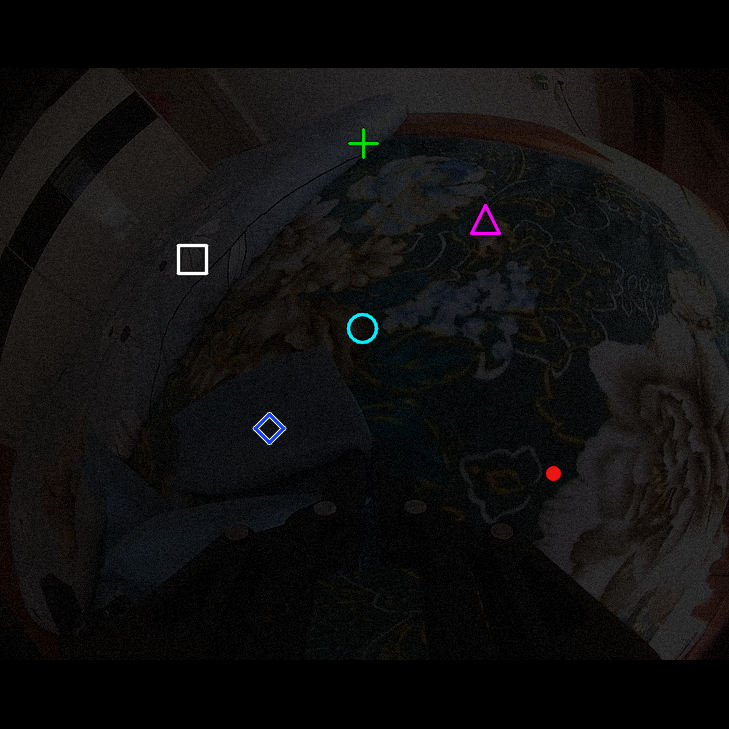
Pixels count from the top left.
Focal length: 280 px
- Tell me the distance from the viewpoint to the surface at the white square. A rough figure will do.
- around 32 cm
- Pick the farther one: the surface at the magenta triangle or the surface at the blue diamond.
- the surface at the magenta triangle
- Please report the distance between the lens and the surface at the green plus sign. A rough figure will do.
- around 33 cm
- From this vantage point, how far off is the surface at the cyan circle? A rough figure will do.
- around 23 cm
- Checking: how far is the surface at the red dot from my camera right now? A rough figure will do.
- around 14 cm
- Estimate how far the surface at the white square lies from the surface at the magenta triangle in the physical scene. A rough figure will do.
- around 38 cm
